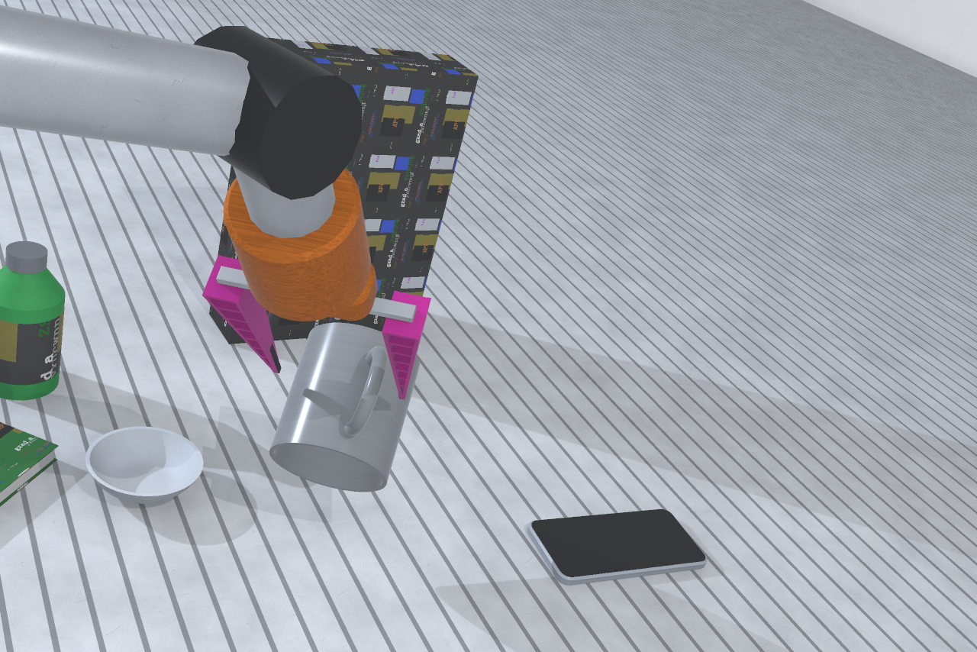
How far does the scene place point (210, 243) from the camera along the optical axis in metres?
1.177

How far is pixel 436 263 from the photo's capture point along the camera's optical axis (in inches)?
50.52

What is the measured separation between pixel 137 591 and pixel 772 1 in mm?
4009

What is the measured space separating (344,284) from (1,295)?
397mm

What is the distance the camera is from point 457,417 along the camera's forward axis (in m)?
0.998

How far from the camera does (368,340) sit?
0.743 metres

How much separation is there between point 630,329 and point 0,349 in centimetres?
69.9

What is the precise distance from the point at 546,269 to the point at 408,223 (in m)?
0.344

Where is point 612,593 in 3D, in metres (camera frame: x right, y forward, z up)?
(0.098, 0.834, -0.211)

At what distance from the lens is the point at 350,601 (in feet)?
2.477

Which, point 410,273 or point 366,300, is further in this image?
point 410,273

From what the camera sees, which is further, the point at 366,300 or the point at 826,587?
the point at 826,587

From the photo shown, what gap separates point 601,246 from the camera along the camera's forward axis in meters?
1.464

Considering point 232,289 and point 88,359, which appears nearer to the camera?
point 232,289

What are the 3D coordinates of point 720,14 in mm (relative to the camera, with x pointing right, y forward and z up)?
(783, 3558, 1050)

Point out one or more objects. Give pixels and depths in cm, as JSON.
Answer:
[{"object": "phone", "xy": [615, 546], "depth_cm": 87.4}, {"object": "mug", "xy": [343, 411], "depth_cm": 71.7}]

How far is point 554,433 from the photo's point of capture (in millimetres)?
1017

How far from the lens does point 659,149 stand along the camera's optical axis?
1957 mm
